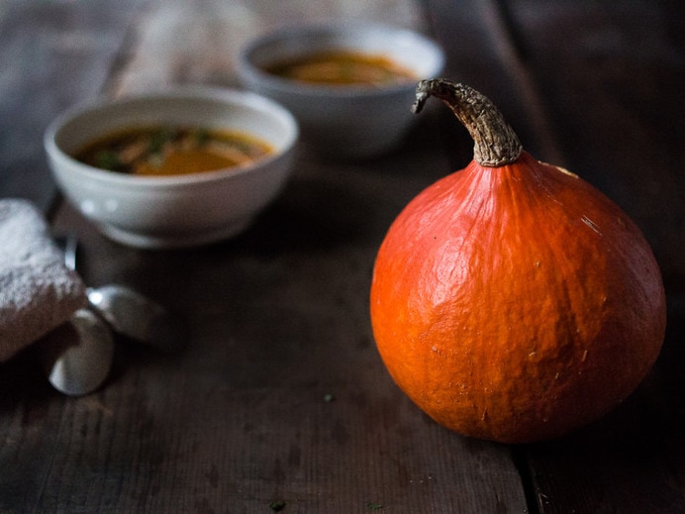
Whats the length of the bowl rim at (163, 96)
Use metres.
0.171 metres or so.
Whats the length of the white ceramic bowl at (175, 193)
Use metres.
0.150 metres or so.
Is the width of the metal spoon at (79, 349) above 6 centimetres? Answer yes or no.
no
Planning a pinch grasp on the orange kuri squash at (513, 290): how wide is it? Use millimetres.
About 137 millimetres across.
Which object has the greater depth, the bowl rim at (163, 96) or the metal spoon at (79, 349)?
It's the bowl rim.
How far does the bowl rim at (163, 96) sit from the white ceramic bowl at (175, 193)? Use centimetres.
Looks like 14.0 centimetres.
